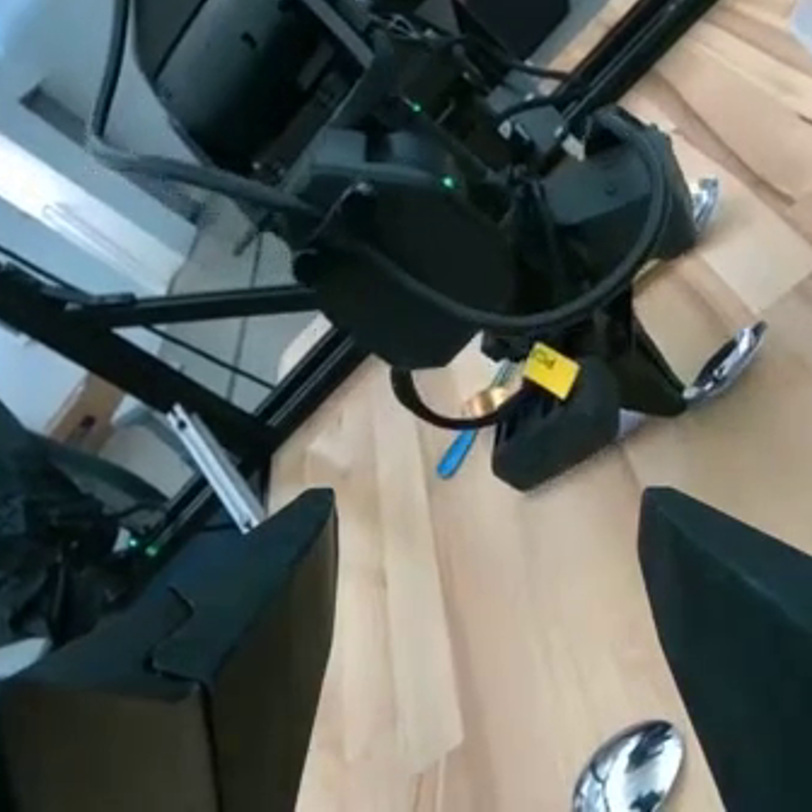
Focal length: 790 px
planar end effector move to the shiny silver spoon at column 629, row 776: Right by 6.9 cm; down by 19.7 cm
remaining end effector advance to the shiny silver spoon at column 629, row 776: 13.7 cm
